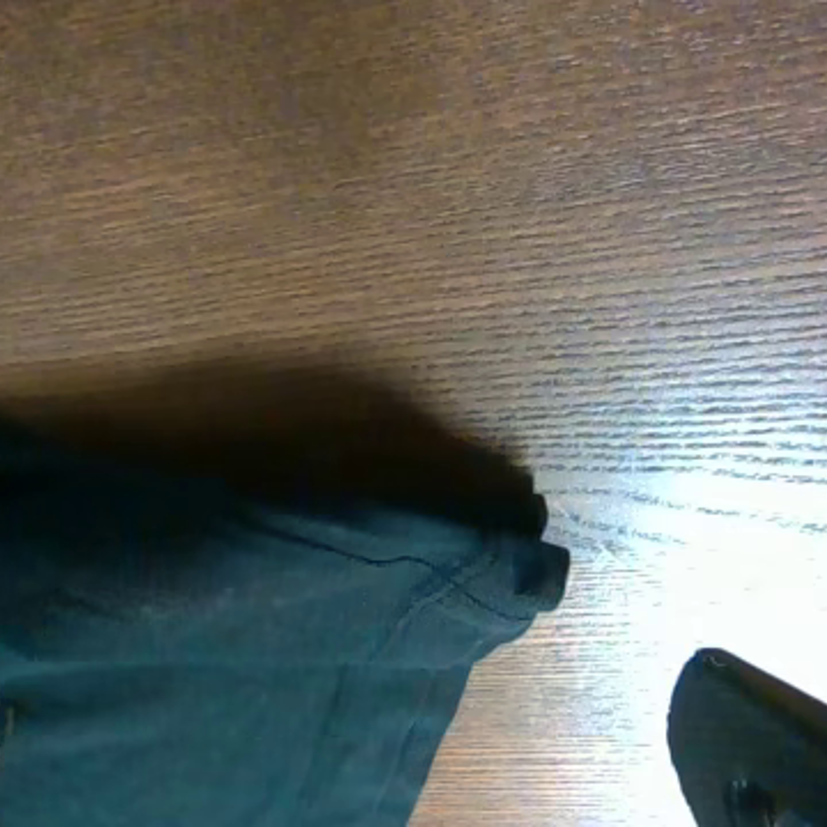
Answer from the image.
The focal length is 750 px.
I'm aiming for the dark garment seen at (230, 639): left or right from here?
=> left
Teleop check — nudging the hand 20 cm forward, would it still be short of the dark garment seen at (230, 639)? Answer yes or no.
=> no
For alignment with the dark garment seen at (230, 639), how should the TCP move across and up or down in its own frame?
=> 2.6 cm left; 6.6 cm down
